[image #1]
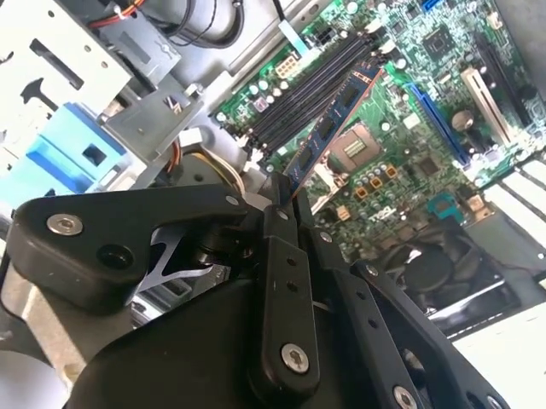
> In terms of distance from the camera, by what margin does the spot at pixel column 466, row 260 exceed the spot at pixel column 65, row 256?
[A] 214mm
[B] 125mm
A
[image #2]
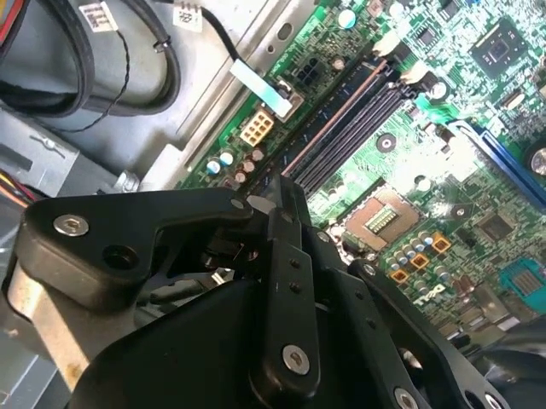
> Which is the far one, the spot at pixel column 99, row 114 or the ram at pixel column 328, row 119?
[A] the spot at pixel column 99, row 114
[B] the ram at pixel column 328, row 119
A
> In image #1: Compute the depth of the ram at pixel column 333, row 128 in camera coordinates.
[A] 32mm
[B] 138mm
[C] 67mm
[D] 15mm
B
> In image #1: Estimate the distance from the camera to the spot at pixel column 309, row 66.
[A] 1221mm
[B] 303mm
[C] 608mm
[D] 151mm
B
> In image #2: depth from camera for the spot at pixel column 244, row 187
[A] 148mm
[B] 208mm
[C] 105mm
B
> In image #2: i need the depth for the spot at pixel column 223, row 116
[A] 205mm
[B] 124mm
A
